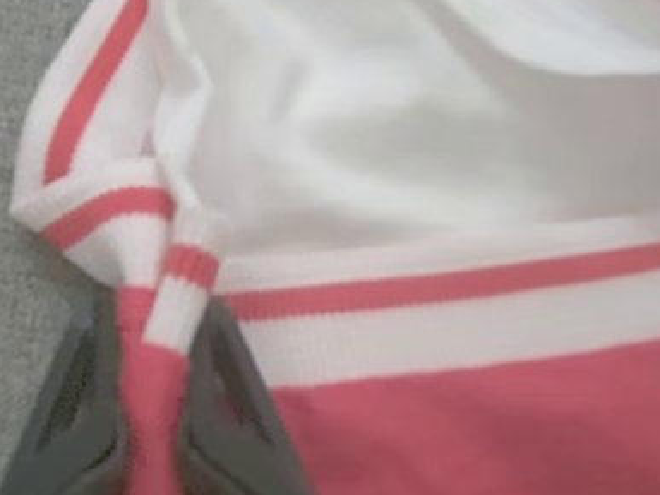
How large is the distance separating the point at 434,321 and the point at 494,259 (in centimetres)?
1.2

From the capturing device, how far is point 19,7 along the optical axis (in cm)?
11.1

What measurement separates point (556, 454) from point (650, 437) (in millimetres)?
11

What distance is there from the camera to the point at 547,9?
12.3cm

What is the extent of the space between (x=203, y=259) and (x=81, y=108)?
29mm

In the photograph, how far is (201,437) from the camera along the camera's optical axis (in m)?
0.08

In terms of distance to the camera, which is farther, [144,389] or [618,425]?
[618,425]

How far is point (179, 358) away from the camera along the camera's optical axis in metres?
0.09

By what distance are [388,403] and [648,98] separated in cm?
5.2

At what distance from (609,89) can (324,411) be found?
5.5cm

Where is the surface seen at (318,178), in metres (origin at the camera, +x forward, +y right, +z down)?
(0.106, -0.002, -0.009)

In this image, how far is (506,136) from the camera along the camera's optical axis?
0.11 meters

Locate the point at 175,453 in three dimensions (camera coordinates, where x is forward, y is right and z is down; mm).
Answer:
(79, -15, 19)

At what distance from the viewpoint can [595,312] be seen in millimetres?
113

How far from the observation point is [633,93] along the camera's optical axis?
4.53 inches

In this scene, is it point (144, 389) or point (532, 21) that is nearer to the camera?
point (144, 389)

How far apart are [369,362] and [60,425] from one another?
3.9cm

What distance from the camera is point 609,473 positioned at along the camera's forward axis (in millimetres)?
104

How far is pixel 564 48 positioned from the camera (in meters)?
0.12

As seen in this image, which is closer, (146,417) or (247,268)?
(146,417)

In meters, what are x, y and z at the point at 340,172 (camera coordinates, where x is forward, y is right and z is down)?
(0.108, 0.001, -0.010)
